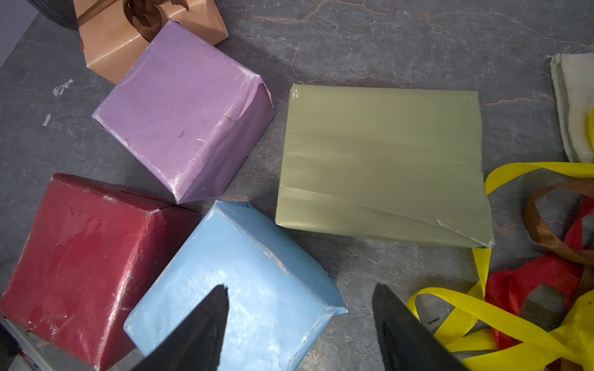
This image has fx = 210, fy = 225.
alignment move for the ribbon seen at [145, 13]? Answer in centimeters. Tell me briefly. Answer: Adjust 18.5 centimeters to the left and 14.3 centimeters up.
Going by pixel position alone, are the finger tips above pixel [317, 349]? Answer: Yes.
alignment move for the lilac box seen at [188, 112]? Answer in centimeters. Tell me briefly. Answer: Adjust 10.8 centimeters to the left and 5.2 centimeters up.
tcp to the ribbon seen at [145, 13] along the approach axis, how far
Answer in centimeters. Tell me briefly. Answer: Still 23.9 centimeters.
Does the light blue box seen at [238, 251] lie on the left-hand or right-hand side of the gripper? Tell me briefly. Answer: left
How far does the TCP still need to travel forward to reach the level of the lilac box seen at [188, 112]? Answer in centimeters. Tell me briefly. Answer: About 14.4 centimeters, forward only.
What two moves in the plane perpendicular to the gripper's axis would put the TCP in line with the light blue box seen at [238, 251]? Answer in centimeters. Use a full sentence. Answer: It's 5.1 centimeters to the left and 3.9 centimeters down in the gripper's frame.
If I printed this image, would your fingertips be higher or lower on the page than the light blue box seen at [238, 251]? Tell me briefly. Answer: The fingertips are lower in the image.
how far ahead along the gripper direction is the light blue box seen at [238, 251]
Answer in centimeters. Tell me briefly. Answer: I'd say 6.7 centimeters.
